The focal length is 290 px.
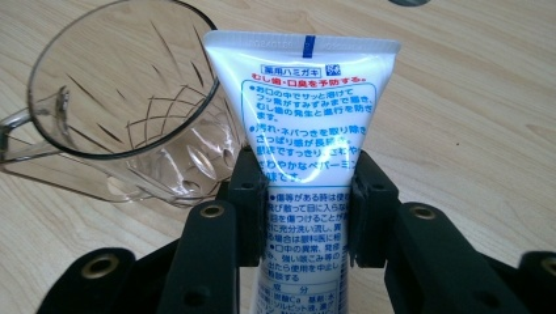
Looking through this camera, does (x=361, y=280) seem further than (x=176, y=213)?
No

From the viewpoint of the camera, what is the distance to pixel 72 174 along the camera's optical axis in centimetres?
16.1

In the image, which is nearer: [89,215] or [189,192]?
[189,192]

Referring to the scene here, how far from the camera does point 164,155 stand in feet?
0.334

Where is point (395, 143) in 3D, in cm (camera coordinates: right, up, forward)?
(8.2, 0.9, 19.9)

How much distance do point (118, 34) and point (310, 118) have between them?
0.111 metres

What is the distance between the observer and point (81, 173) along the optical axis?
0.555 ft

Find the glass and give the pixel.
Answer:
(125, 111)

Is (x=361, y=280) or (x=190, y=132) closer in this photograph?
(x=190, y=132)

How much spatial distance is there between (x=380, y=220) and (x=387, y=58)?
0.048 meters

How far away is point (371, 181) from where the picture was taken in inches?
3.09

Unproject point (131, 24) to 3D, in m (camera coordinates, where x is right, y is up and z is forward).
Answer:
(-0.069, 0.063, 0.134)

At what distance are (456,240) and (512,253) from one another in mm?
151

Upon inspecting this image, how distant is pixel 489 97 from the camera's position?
209mm

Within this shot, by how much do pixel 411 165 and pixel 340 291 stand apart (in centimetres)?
13.2

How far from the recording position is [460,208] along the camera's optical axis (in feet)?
0.588

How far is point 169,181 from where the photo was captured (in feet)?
0.419

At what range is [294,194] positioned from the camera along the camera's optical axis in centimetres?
8.3

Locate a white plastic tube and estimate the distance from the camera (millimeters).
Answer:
[304,151], 83 millimeters
